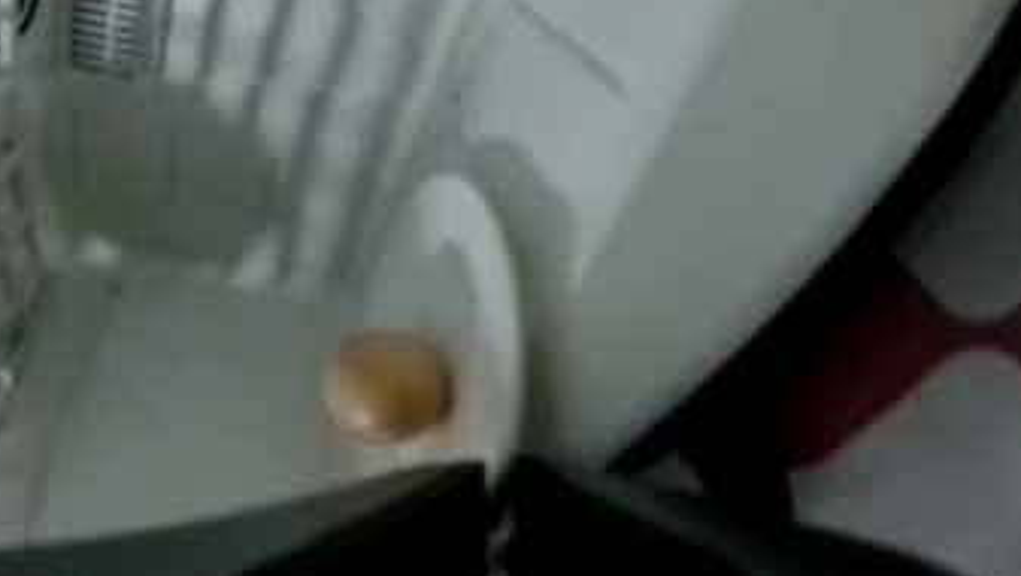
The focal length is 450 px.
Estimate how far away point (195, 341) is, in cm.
24.3
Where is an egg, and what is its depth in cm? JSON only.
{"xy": [389, 383], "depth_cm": 15.4}
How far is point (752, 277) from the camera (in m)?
0.077
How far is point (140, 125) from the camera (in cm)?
21.0
